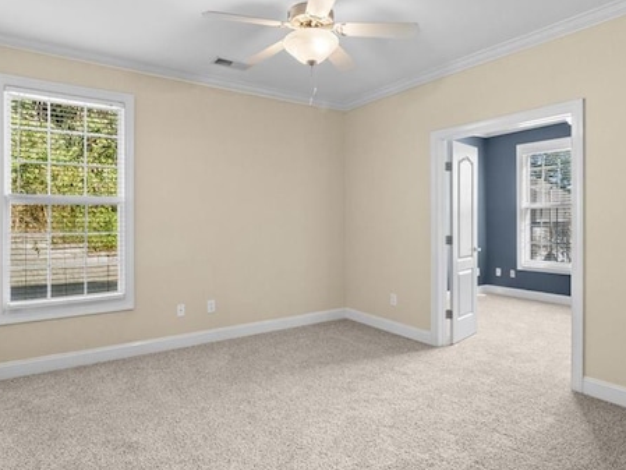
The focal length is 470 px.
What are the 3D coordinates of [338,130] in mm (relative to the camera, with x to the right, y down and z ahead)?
(298, -1240, 5523)

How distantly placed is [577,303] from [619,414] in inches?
29.5

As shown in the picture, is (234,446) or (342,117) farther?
(342,117)

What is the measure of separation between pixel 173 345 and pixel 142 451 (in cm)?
194

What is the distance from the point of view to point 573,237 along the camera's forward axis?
10.8 ft

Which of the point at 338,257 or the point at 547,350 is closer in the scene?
the point at 547,350

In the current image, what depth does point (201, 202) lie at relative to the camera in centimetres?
454

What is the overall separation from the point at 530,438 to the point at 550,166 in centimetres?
532

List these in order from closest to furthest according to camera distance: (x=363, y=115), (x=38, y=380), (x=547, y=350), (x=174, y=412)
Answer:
(x=174, y=412), (x=38, y=380), (x=547, y=350), (x=363, y=115)

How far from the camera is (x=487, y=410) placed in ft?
9.83

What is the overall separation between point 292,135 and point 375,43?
1.69m

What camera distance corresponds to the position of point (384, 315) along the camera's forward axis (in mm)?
5088

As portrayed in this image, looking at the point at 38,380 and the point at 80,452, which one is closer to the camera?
the point at 80,452

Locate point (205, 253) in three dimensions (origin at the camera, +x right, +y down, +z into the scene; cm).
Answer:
(-105, 18, 458)

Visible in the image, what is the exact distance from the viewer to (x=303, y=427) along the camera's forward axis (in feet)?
9.10

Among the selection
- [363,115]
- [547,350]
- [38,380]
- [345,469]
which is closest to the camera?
[345,469]

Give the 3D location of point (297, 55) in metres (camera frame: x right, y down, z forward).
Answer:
(-0.09, -1.06, 2.74)

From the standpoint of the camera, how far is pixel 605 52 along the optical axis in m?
3.09

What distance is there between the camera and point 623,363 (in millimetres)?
3053

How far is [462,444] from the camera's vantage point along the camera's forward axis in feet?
8.39

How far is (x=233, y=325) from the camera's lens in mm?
4770

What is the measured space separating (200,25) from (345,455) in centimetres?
296

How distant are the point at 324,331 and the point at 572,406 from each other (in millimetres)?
2520
